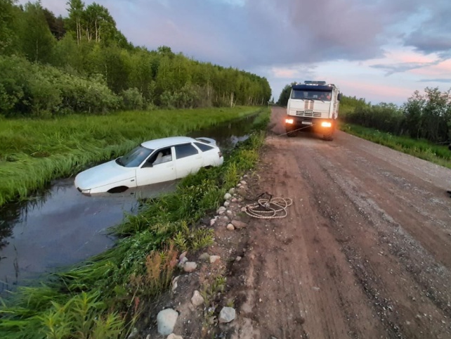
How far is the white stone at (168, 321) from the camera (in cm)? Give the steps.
Opposite edges: (167, 308), (167, 335)
True size ≈ 27.1 cm
Size in the image = 335 - 308 = 27 px
Focal length ≈ 230 px
Depth = focal length * true size / size in the image = 230 * 27.1 / 27 = 230.9 cm
